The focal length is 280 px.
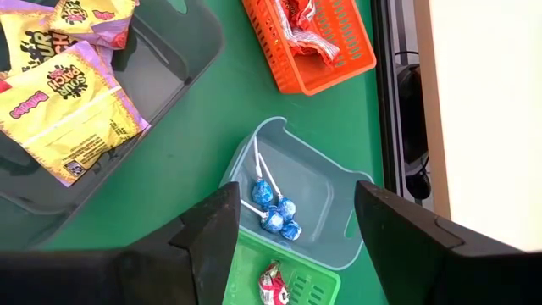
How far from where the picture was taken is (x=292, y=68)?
0.860 ft

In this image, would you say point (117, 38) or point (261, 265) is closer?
point (117, 38)

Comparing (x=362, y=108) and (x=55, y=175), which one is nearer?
(x=55, y=175)

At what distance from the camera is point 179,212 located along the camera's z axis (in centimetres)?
25.6

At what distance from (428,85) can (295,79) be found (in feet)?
0.93

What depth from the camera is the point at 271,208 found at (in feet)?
0.93

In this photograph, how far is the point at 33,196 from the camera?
0.678ft

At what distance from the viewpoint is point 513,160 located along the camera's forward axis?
1.561 feet

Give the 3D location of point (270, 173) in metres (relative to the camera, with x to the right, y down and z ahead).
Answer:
(0.000, 0.024, 0.297)

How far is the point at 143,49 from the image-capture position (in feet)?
0.82

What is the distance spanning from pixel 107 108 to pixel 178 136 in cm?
6.4

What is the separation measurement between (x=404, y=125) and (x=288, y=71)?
227 mm

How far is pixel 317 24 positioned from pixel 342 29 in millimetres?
36

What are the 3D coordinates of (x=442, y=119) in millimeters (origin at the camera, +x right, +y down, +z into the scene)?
(267, -49, 423)

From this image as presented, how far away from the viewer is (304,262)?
0.25 meters

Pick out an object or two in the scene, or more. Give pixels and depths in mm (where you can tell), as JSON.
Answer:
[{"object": "green basket", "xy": [317, 285], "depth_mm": 277}, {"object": "clear blue tub", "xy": [318, 191]}]

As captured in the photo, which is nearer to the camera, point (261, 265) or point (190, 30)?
point (190, 30)

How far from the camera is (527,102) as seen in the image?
0.47 metres
